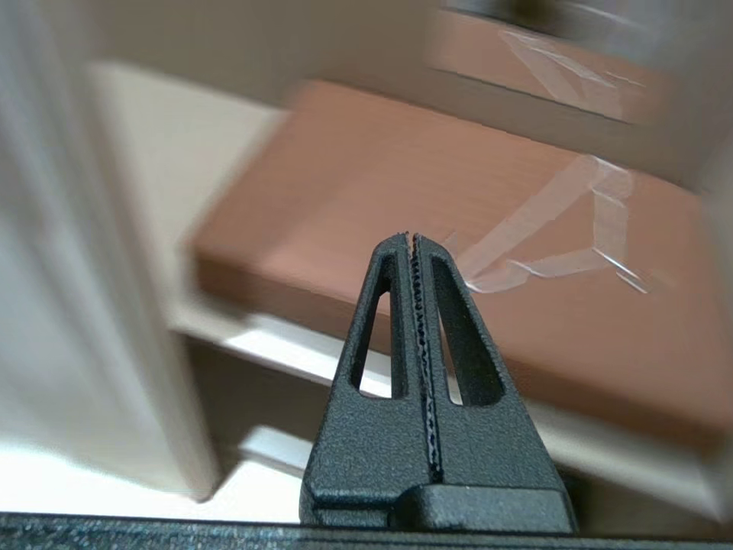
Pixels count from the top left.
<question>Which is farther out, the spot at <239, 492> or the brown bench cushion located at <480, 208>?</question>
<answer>the spot at <239, 492></answer>
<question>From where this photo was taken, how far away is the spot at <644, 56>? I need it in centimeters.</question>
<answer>74.7 cm</answer>
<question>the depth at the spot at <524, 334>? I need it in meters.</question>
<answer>0.564 m</answer>
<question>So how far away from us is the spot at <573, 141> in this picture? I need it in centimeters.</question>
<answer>81.0 cm</answer>
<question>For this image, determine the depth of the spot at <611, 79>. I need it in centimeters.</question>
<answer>78.5 cm</answer>
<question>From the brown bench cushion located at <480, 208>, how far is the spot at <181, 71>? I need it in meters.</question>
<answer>0.638 m</answer>
